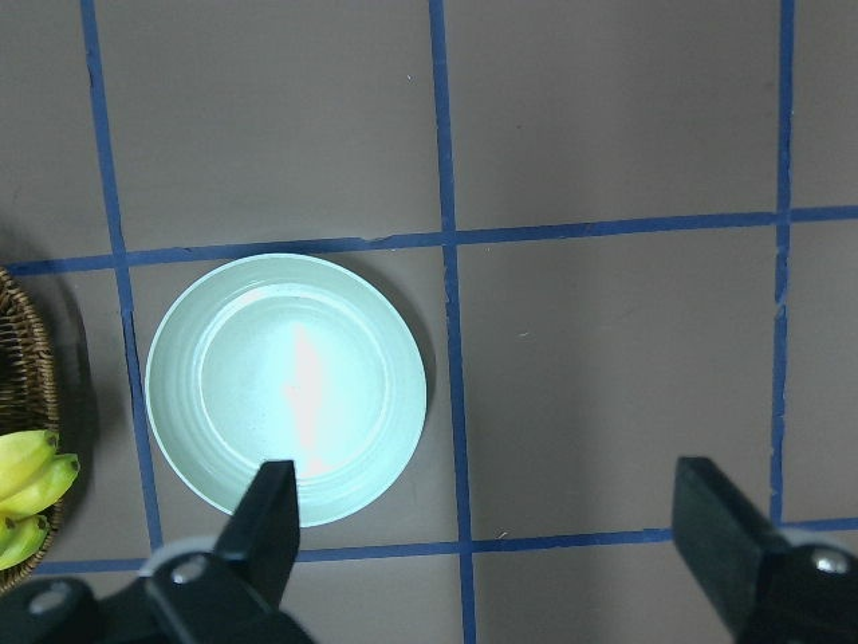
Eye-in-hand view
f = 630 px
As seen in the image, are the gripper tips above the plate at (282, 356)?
no
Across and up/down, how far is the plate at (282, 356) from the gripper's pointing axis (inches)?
left 5.2 / down 1.9
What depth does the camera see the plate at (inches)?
18.1
